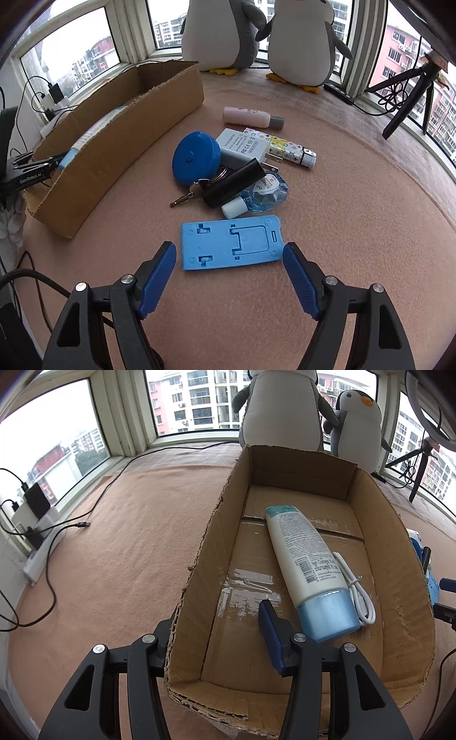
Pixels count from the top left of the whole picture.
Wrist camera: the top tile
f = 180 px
**How much does the flat blue plastic stand seen at (232,245) measure along its longest side? No need to be exact.**
3in.

**Looking at this photo, what's the depth of the flat blue plastic stand seen at (232,245)? No need to be exact.**
5in.

